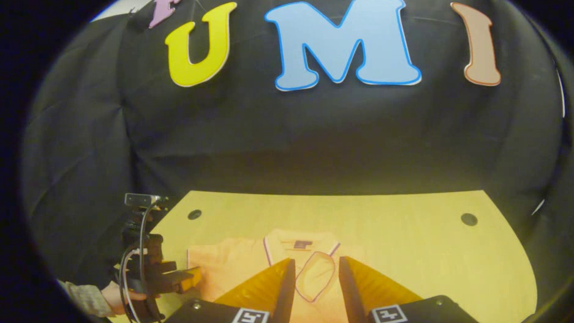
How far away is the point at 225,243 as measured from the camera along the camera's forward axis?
0.447 metres

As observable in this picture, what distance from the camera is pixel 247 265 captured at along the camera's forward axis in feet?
1.243

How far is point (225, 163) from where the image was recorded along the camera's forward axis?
0.652 metres

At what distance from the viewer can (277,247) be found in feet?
1.389

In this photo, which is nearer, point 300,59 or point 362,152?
point 300,59

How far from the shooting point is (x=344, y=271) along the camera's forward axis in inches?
4.72

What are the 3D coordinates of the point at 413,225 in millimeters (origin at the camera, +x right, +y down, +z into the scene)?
(317, 181, 399)

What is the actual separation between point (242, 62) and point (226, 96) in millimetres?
120

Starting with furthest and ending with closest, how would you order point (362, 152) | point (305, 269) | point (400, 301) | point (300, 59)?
1. point (362, 152)
2. point (300, 59)
3. point (305, 269)
4. point (400, 301)

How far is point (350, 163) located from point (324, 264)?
0.311 metres

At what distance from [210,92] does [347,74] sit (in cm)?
39.4

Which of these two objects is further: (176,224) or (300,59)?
(176,224)

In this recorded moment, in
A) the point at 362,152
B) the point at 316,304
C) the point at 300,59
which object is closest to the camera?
the point at 316,304

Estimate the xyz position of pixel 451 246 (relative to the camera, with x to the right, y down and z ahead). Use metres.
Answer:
(0.373, 0.218, 0.290)

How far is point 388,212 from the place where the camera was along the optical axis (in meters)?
0.469

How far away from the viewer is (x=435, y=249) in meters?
0.304

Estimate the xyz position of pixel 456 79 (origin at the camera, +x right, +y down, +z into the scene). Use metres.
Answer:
(0.398, -0.247, 0.306)

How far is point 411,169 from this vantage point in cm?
47.5

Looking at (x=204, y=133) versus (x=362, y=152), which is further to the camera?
(x=204, y=133)

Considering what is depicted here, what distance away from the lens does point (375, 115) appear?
434 millimetres

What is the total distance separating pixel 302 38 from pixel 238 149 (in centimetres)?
40.9

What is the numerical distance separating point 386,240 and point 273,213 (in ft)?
1.075

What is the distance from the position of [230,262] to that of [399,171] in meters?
0.525
